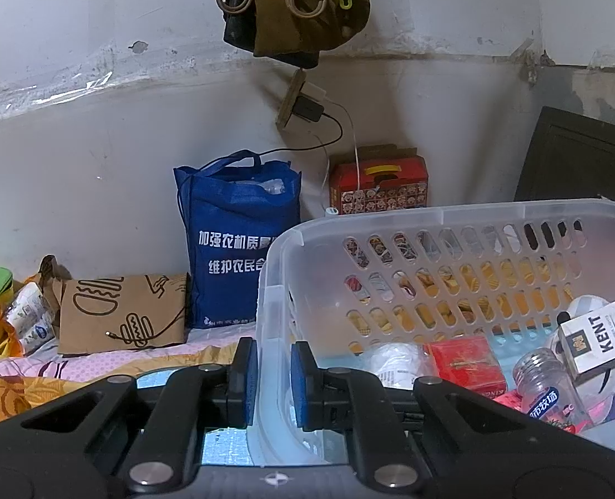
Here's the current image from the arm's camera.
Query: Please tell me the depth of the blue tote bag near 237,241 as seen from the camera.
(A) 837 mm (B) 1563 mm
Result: A
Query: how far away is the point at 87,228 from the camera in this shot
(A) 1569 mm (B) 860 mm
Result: B
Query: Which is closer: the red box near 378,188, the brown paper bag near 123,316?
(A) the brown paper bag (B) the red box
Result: A
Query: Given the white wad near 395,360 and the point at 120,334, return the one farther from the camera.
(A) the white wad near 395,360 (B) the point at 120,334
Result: B
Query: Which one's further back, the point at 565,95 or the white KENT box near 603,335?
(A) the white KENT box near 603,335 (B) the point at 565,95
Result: B
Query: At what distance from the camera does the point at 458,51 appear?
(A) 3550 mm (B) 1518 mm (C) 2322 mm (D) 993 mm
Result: D
